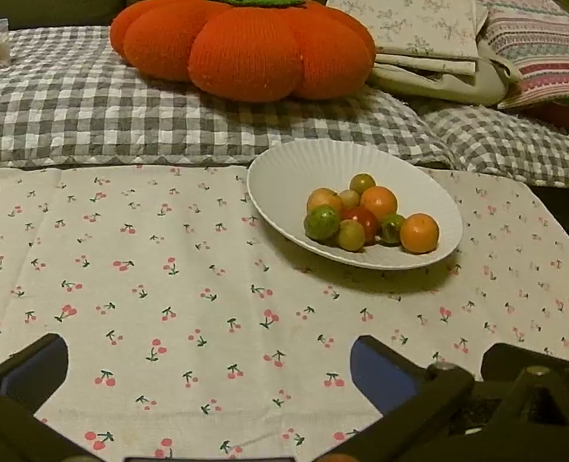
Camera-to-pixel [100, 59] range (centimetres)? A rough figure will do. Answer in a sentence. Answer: From the viewpoint of this photo, pixel [100, 59] is 57 centimeters away.
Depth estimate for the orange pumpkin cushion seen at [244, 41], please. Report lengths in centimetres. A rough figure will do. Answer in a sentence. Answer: In this image, the depth of the orange pumpkin cushion seen at [244, 41] is roughly 45 centimeters.
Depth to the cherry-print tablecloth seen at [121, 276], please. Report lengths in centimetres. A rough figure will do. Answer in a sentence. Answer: The camera sees the cherry-print tablecloth seen at [121, 276] at a depth of 33 centimeters.
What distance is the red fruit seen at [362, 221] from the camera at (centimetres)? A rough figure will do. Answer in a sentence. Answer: The image puts the red fruit seen at [362, 221] at a depth of 39 centimeters.
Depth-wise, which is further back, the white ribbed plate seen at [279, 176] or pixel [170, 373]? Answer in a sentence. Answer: Of the white ribbed plate seen at [279, 176] and pixel [170, 373], the one farther from the camera is the white ribbed plate seen at [279, 176].
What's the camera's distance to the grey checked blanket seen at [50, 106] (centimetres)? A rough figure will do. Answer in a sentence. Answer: Looking through the camera, the grey checked blanket seen at [50, 106] is about 44 centimeters away.
